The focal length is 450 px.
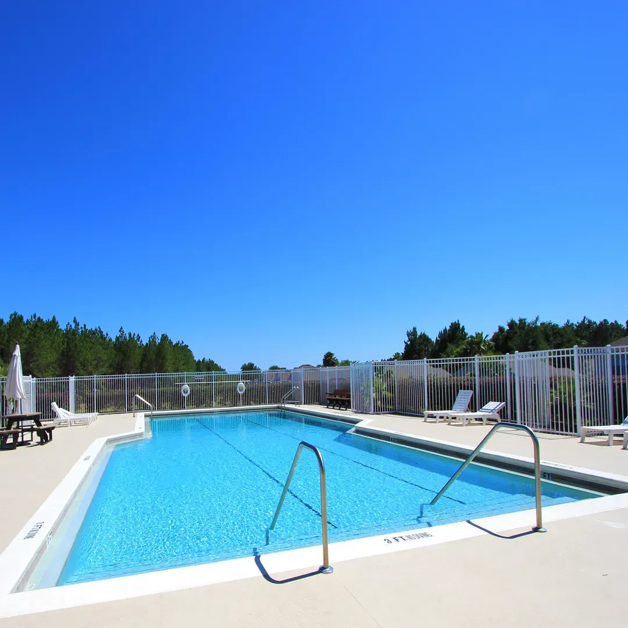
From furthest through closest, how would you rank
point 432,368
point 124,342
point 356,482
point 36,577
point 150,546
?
point 124,342 → point 432,368 → point 356,482 → point 150,546 → point 36,577

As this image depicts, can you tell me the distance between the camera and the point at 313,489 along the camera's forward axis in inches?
283

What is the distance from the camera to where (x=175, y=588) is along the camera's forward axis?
3.05 metres

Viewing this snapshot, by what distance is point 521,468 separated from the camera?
7.10 metres

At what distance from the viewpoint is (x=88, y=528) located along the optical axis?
17.9 ft

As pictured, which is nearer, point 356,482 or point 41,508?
point 41,508

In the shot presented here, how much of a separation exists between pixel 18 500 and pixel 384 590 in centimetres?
481

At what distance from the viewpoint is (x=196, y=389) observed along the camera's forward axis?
848 inches

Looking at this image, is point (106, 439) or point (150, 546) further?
point (106, 439)

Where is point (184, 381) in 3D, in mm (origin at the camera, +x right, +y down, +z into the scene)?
(-6174, 3218, 21516)

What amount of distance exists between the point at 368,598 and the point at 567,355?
861 cm

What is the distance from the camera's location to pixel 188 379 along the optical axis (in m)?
21.6

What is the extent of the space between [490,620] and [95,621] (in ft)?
7.47

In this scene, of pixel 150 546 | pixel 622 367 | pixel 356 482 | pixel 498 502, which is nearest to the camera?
pixel 150 546

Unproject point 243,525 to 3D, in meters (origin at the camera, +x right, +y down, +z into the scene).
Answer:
(-0.87, 2.60, 5.58)

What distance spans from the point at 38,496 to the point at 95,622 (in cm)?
381

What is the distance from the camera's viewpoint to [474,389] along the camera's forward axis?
44.5 ft

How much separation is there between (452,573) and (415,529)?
148cm

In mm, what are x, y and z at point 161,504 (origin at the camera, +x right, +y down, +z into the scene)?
(-2215, 2763, 6570)

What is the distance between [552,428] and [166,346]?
23262mm

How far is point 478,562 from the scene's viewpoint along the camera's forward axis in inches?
134

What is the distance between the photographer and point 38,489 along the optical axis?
19.9 feet

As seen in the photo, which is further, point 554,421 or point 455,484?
point 554,421
